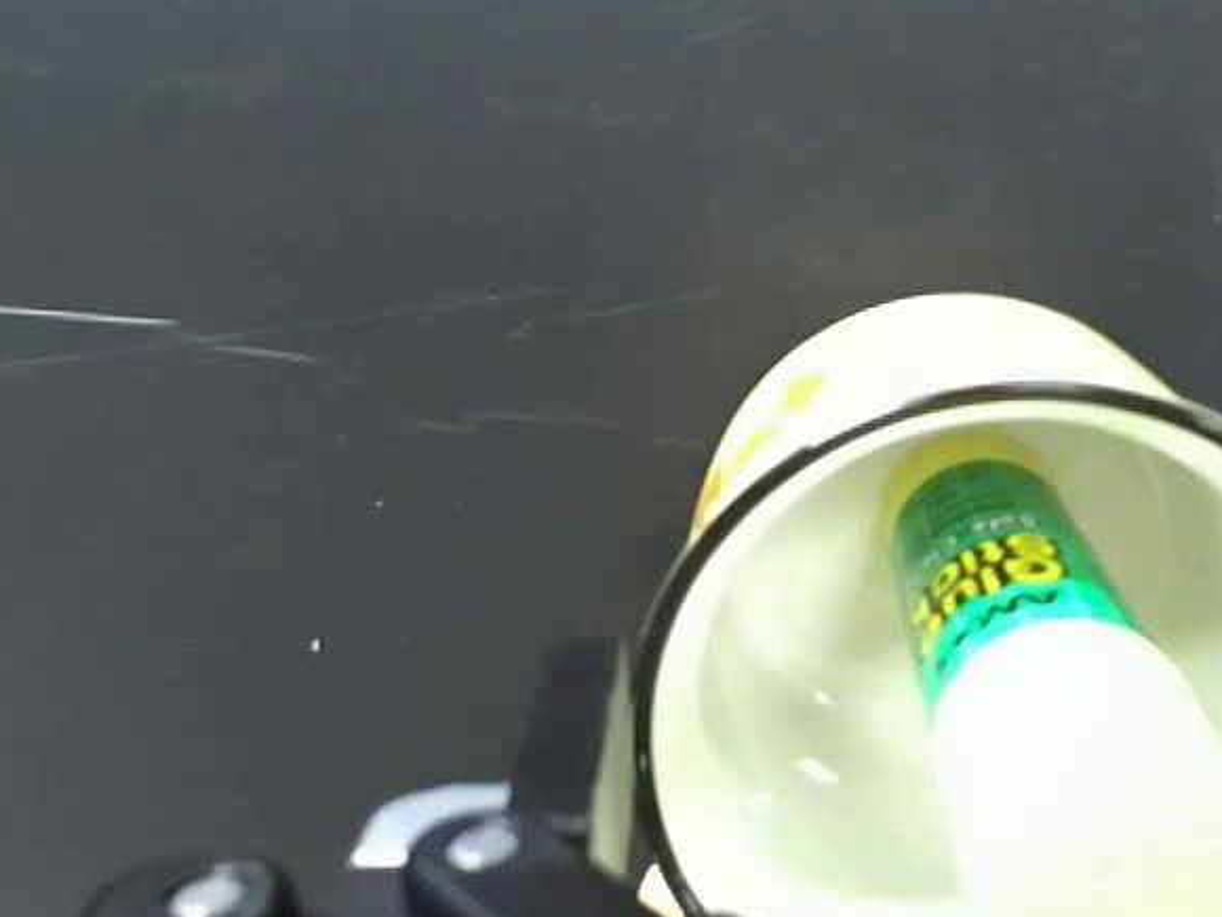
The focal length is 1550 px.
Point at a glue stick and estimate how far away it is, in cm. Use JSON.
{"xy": [1086, 789], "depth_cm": 16.1}
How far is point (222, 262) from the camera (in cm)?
26.3
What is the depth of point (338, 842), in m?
0.30
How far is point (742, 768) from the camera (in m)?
0.21
